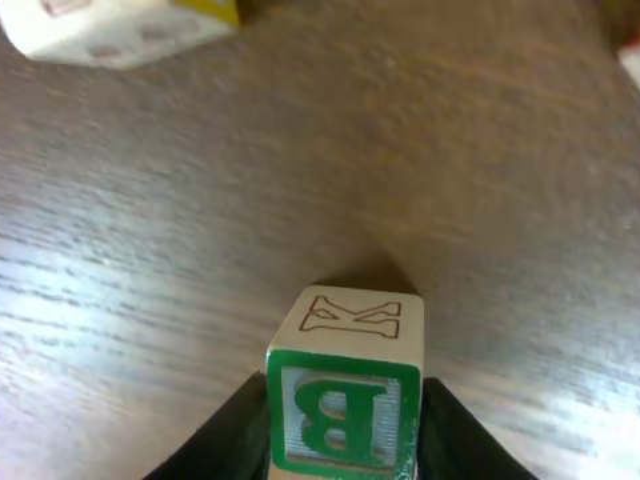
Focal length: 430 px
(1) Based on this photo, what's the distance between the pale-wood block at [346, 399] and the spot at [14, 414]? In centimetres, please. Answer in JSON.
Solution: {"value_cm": 13.1}
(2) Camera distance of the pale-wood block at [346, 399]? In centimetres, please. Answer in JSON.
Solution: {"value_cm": 8.0}
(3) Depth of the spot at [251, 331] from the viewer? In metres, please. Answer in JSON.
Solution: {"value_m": 0.118}
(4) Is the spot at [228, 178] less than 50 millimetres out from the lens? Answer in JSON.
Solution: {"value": false}
